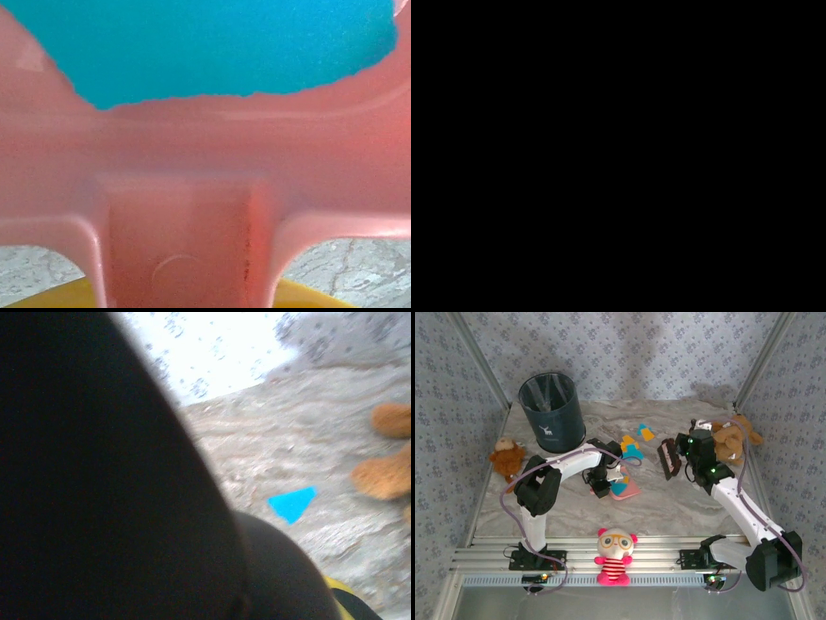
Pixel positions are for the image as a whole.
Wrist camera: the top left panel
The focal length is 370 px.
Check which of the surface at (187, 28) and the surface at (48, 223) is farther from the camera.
the surface at (187, 28)

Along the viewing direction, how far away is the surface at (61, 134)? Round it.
3 inches

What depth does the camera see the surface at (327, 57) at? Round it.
3 inches

